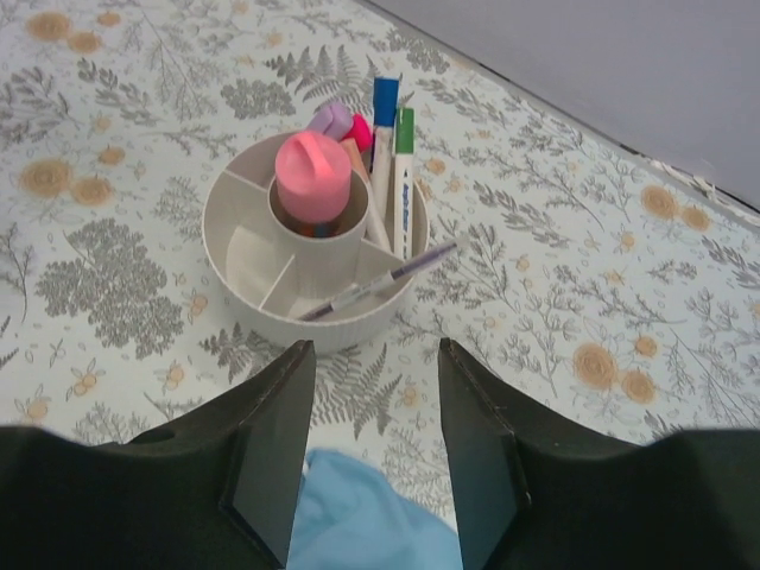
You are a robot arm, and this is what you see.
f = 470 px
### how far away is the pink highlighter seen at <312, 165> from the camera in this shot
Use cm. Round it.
Around 24 centimeters

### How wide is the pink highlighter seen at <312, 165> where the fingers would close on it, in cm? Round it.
Around 4 centimeters

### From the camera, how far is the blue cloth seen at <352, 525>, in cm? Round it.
Around 31 centimeters

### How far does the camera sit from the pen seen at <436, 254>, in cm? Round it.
Around 29 centimeters

